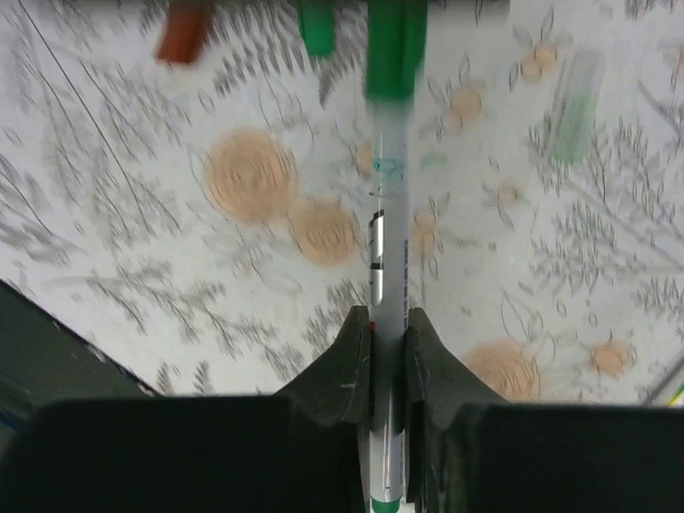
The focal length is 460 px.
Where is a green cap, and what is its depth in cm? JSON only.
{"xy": [397, 49], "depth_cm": 9.2}
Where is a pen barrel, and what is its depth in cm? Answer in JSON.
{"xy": [388, 213], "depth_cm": 13.1}
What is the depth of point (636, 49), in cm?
18.5
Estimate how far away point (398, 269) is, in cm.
13.2
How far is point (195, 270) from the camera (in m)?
0.211
